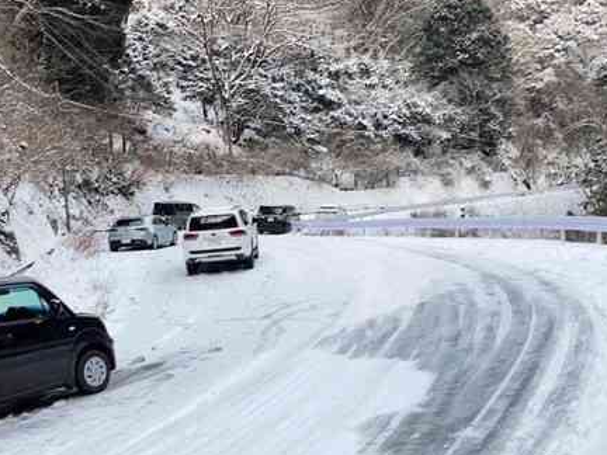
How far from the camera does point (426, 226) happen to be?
33961mm

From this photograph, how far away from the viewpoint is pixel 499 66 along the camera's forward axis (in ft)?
196

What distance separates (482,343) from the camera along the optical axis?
9.69m

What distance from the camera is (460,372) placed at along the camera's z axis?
8393 millimetres

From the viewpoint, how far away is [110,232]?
1197 inches

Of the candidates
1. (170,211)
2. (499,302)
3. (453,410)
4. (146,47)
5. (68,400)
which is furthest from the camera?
(146,47)

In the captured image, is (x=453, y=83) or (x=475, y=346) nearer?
(x=475, y=346)

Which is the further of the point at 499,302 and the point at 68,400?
the point at 499,302

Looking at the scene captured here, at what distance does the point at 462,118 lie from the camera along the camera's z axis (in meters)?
58.6

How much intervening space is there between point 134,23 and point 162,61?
3.00m

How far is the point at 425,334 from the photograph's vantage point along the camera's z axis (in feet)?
34.7

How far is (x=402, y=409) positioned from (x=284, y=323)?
5.65 metres

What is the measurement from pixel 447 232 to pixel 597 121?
16.7 metres

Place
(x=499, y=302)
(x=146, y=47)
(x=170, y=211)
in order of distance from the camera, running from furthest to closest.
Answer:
(x=146, y=47) > (x=170, y=211) > (x=499, y=302)

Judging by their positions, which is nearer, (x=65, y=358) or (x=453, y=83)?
(x=65, y=358)

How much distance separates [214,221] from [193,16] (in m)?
37.1

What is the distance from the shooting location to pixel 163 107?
167 ft

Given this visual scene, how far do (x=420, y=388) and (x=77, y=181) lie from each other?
3412 cm

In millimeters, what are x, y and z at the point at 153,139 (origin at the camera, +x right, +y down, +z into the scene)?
(-9194, -5401, 48352)

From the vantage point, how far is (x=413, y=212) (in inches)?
1874

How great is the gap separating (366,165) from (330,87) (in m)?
6.46

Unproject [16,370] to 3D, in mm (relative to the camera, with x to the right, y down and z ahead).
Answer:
(-3219, 1610, 8773)

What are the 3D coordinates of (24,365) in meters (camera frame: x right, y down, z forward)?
(-3.17, 1.58, 8.89)
